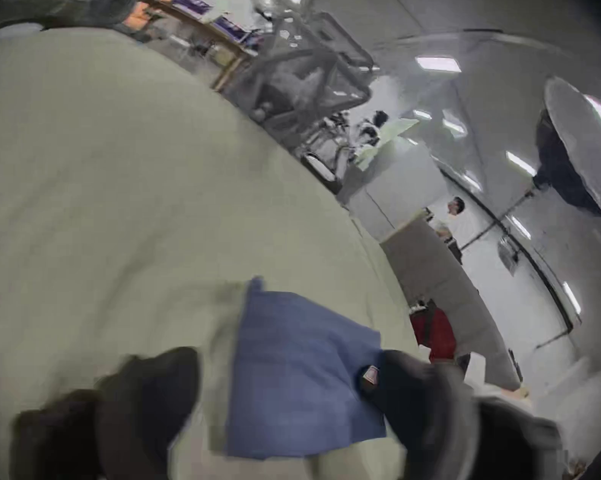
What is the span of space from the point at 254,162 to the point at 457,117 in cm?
820.8

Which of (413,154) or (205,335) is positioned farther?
(413,154)

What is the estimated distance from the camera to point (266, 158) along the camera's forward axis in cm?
62.8

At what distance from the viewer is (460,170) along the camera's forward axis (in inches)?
269.23

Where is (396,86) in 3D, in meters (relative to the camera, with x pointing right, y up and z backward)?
(2.635, 4.183, -4.581)

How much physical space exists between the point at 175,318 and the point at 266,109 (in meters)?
0.95

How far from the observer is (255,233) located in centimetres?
32.7

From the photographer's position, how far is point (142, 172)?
209 mm

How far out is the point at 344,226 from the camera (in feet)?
2.79

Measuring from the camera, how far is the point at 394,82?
178.58 inches

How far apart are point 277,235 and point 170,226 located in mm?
199

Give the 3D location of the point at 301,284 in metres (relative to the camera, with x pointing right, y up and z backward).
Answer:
(0.002, -0.071, -0.338)

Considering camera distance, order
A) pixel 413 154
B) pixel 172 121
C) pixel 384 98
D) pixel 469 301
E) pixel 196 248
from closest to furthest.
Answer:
pixel 196 248, pixel 172 121, pixel 469 301, pixel 413 154, pixel 384 98

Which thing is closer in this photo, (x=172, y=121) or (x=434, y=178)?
(x=172, y=121)

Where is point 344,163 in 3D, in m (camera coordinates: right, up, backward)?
(0.636, 1.117, -3.003)

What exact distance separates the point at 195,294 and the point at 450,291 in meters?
1.12

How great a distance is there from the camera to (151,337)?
4.78 inches

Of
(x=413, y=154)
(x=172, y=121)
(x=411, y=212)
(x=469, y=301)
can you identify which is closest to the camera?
(x=172, y=121)

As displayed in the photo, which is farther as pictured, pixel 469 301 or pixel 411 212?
pixel 411 212

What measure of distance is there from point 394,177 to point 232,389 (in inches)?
136.34

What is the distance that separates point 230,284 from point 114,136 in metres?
0.26

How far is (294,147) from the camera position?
1.09 m

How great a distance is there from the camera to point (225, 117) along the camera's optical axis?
60.3 cm
